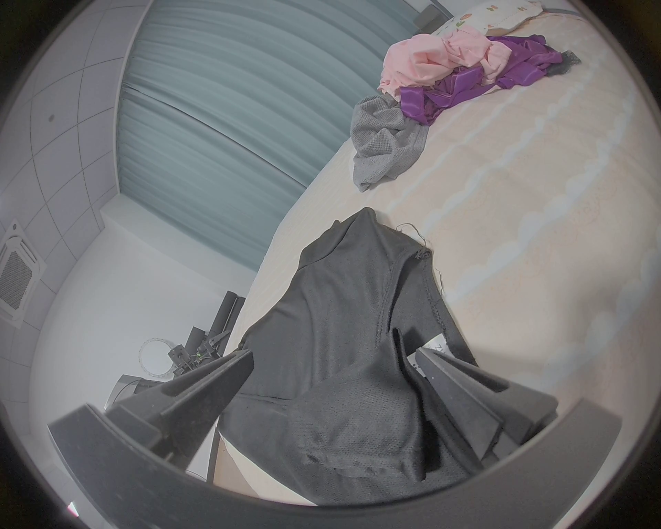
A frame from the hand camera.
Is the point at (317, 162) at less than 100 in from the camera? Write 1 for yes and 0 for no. 1
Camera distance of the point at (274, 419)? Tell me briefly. Somewhere near 7.6 in.
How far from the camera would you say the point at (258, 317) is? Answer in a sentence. It's roughly 22.0 in from the lens.
